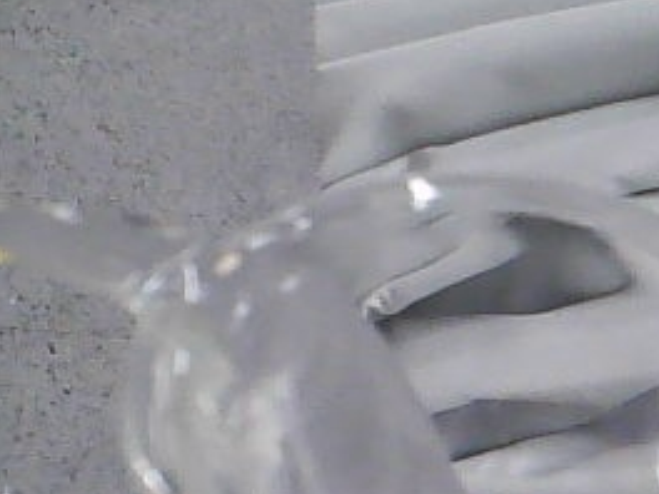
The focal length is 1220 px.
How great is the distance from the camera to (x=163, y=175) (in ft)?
1.603

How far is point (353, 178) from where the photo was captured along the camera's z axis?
629 mm

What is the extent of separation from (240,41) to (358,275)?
0.421 metres

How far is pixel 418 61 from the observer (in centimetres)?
59.7

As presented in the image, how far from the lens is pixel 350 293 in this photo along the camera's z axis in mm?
146

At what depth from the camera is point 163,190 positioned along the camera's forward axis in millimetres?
488

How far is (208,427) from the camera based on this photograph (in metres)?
0.124

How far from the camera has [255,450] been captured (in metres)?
0.129

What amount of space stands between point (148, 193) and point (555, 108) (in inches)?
8.33

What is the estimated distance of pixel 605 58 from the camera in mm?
559

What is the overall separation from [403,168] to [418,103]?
3.5 centimetres

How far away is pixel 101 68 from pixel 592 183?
0.726ft

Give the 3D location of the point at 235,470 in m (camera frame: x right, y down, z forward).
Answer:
(-0.009, 0.022, 0.126)

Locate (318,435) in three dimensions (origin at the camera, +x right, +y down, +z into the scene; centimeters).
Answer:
(-0.1, 2.0, 13.4)

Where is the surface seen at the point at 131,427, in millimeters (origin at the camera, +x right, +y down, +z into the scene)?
(-18, 16, 116)

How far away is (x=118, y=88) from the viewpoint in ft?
1.531
